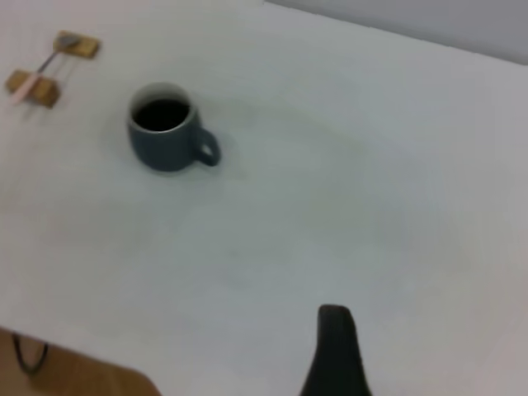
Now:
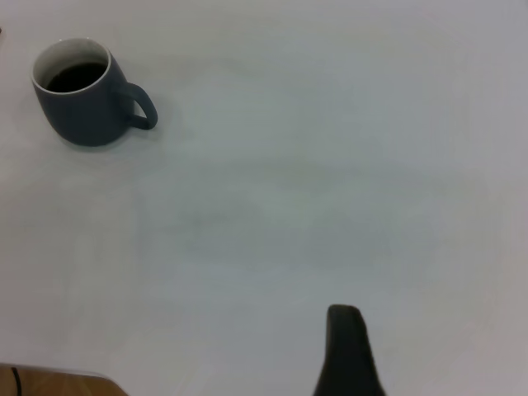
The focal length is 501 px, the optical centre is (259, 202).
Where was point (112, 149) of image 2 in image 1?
[178, 177]
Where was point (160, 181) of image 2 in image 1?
[213, 213]
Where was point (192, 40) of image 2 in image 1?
[262, 87]
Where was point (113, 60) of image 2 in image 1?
[195, 110]
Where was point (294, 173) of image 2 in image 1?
[328, 228]
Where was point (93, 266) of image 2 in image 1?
[147, 277]
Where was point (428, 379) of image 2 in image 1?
out of view
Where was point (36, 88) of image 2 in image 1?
[131, 125]
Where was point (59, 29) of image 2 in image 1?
[151, 56]
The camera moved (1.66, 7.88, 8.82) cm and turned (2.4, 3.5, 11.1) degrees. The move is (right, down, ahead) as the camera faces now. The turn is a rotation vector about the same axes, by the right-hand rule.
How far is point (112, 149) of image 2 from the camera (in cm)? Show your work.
In image 1: (178, 177)
Lens distortion: small
With the camera's turn undone = (178, 177) rotated by (-2.4, -3.5, -11.1) degrees = (145, 217)
Disparity in y = 217 − 149 = 68 px
Pixels from centre = 217 − 202 = 15 px
Depth = (focal length × move down − pixels from centre × move ahead) / disparity = (501 × 7.88 − 15 × 8.82) / 68 = (3947.88 − 132.3) / 68 = 3815.58 / 68 = 56.1 cm
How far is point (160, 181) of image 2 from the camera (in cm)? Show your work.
In image 1: (213, 213)
Lens distortion: small
With the camera's turn undone = (213, 213) rotated by (-2.4, -3.5, -11.1) degrees = (187, 246)
Disparity in y = 246 − 181 = 65 px
Pixels from centre = 246 − 202 = 44 px
Depth = (focal length × move down − pixels from centre × move ahead) / disparity = (501 × 7.88 − 44 × 8.82) / 65 = (3947.88 − 388.08) / 65 = 3559.8 / 65 = 54.8 cm
